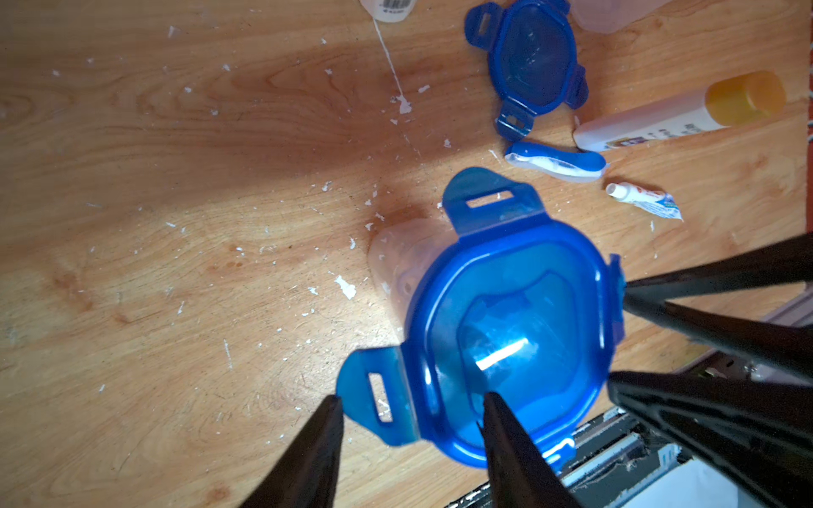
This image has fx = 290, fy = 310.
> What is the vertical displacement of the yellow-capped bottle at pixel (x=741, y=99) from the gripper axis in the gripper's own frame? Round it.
Up 8 cm
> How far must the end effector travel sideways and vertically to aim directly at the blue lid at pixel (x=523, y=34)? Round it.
Right 9 cm, up 13 cm
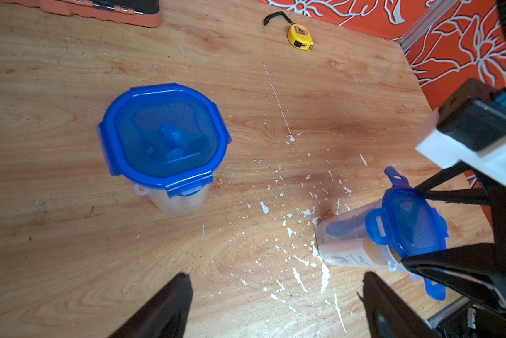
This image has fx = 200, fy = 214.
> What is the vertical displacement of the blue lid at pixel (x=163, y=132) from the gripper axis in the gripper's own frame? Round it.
Up 4 cm
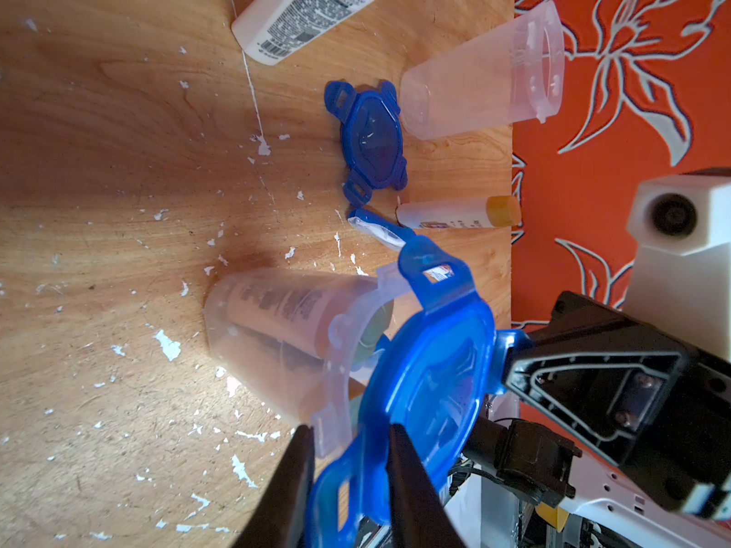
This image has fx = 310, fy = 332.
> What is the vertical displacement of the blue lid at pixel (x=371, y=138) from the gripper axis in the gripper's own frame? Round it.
Up 6 cm
